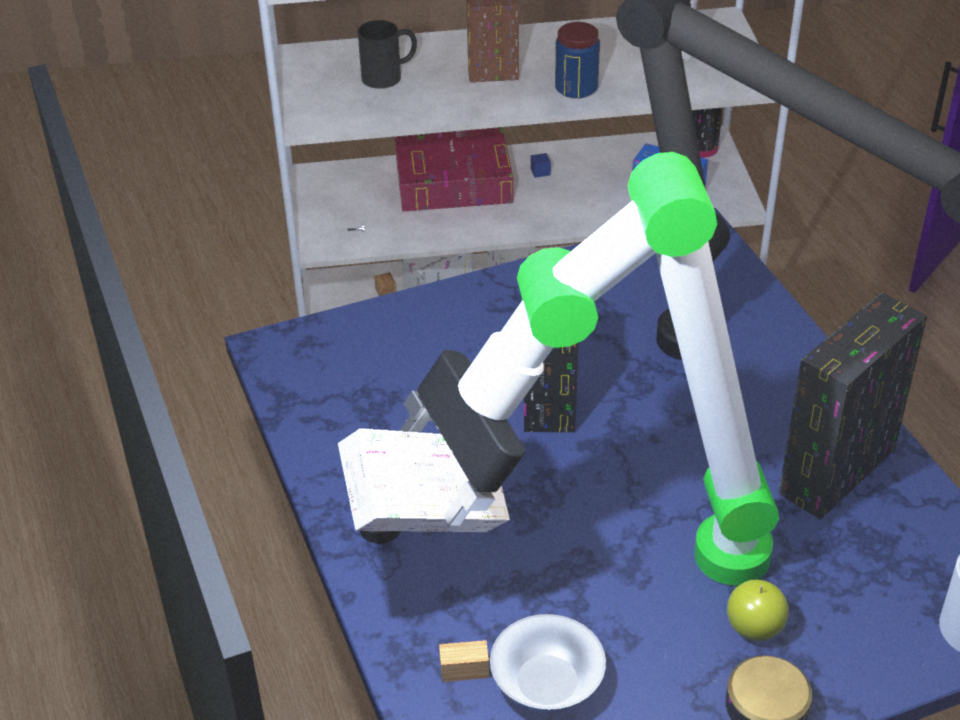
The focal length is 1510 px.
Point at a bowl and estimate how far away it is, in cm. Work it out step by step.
Position in the image: (547, 663)
Edges: (490, 663), (605, 663)
Apparent size = 605 - 490 = 115 px
Actual size ≈ 11.9 cm
Depth = focal length · actual size / apparent size = 1510 · 11.9 / 115 = 156.3 cm
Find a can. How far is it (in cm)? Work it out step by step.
Position in the image: (768, 690)
Edges: (727, 688), (810, 688)
Apparent size = 810 - 727 = 83 px
Actual size ≈ 8.4 cm
Depth = focal length · actual size / apparent size = 1510 · 8.4 / 83 = 152.8 cm
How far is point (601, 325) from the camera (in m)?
2.00
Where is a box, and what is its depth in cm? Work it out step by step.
Position in the image: (850, 404)
Edges: (820, 519), (873, 299)
Apparent size = √((873 - 820)² + (519 - 299)²) = 226 px
Actual size ≈ 26.0 cm
Depth = focal length · actual size / apparent size = 1510 · 26.0 / 226 = 173.7 cm
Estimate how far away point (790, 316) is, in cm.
201.0
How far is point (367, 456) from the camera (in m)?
1.48
